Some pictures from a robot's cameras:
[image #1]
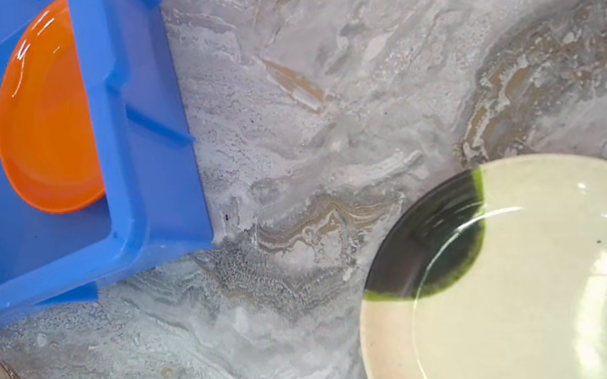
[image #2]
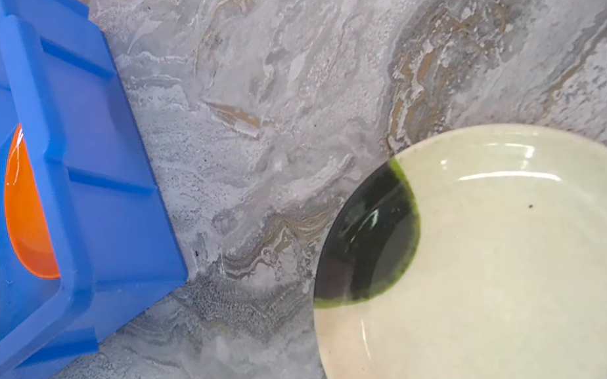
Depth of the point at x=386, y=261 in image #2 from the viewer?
22.5 cm.
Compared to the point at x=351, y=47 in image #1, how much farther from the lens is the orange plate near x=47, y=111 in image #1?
5.5 cm.
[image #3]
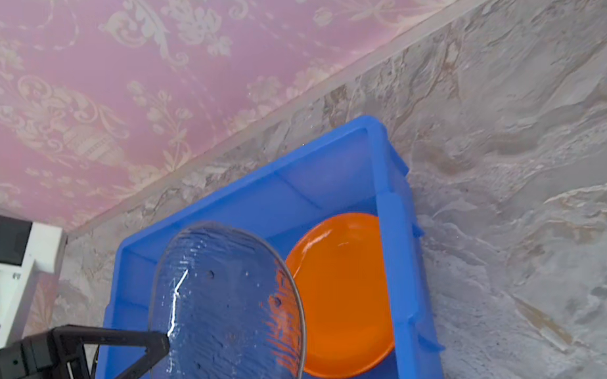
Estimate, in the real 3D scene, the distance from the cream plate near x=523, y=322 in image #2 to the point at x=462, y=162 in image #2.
7.0 cm.
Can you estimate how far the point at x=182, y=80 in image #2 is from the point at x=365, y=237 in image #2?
17.3 cm.
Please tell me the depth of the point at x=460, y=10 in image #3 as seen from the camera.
50.6 cm.
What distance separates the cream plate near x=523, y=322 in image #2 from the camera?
19.6 cm.
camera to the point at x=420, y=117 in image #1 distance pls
25.0 cm.
